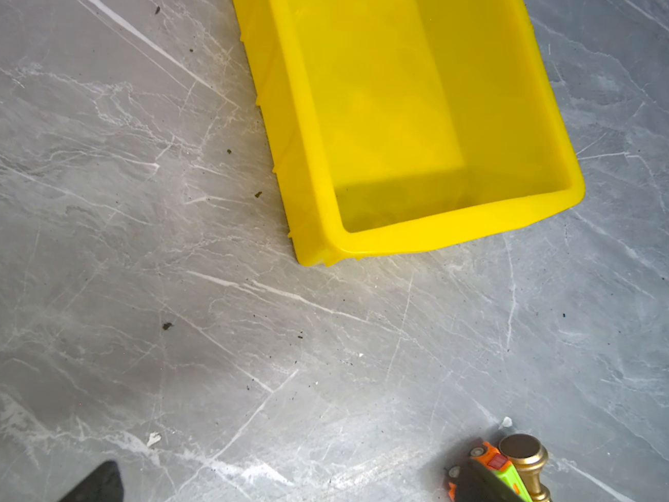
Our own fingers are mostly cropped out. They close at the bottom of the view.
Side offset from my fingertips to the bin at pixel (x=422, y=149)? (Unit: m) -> 0.099 m right to line up with the bin at pixel (x=422, y=149).
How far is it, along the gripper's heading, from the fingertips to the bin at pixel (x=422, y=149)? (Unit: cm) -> 22.7 cm more.
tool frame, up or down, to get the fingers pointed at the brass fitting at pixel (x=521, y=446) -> For pointing at the brass fitting at pixel (x=521, y=446), the required vertical shift in the end effector's frame is down.
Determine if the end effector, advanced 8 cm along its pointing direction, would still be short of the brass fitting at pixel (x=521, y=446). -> Yes
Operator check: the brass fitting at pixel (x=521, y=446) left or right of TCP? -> Looks like right.
